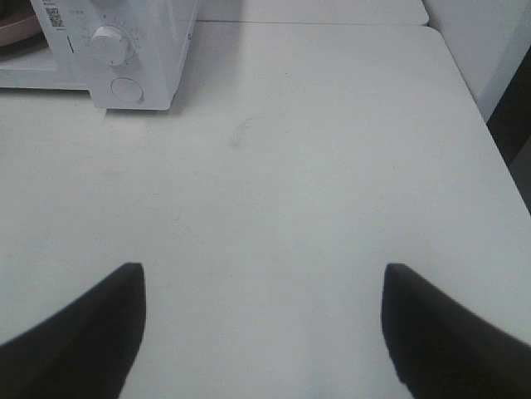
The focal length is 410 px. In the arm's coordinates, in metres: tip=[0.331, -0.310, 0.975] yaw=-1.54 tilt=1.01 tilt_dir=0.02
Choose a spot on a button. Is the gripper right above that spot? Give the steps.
Button: pixel (126, 89)
Spot straight below the gripper: below the picture
Offset right in the picture: about -0.153 m
Offset up in the picture: about 0.338 m
Picture right, in the arm's axes = (cos(yaw), sin(yaw)) = (cos(-1.54), sin(-1.54)) = (0.031, -1.000)
Picture up, in the arm's axes = (-sin(yaw), cos(yaw)) = (1.000, 0.031)
Move = offset right * picture right + offset up * picture up = -0.153 * (0.031, -1.000) + 0.338 * (1.000, 0.031) = (0.333, 0.163) m
Goal = tip + move = (0.331, -0.310) + (0.333, 0.163) = (0.664, -0.147) m
Length of the move = sqrt(0.333^2 + 0.163^2) = 0.371 m
Lined up (within 0.02 m)? 0.371 >= 0.02, so no
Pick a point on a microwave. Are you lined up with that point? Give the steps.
Microwave: pixel (120, 50)
Spot straight below the gripper: below the picture
Offset right in the picture: about -0.141 m
Offset up in the picture: about 0.325 m
Picture right, in the arm's axes = (cos(yaw), sin(yaw)) = (cos(-1.54), sin(-1.54)) = (0.031, -1.000)
Picture up, in the arm's axes = (-sin(yaw), cos(yaw)) = (1.000, 0.031)
Move = offset right * picture right + offset up * picture up = -0.141 * (0.031, -1.000) + 0.325 * (1.000, 0.031) = (0.321, 0.151) m
Goal = tip + move = (0.331, -0.310) + (0.321, 0.151) = (0.652, -0.159) m
Length of the move = sqrt(0.321^2 + 0.151^2) = 0.355 m
Lined up (within 0.02 m)? 0.355 >= 0.02, so no
